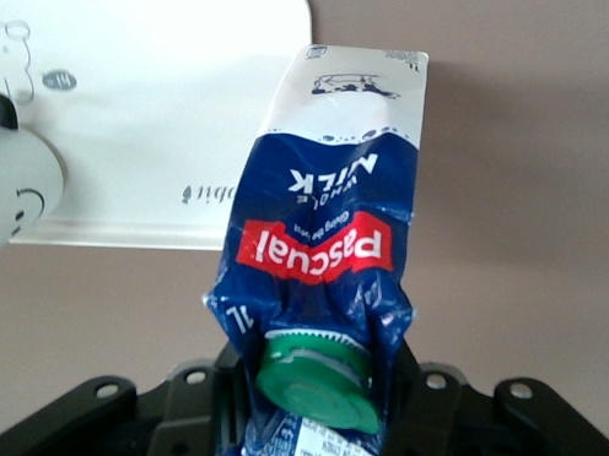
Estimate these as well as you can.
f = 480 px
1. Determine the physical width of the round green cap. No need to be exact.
3 centimeters
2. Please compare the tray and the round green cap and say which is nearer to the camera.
the round green cap
